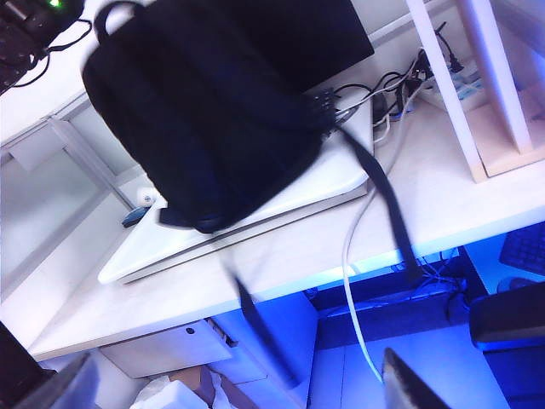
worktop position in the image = (281,256)
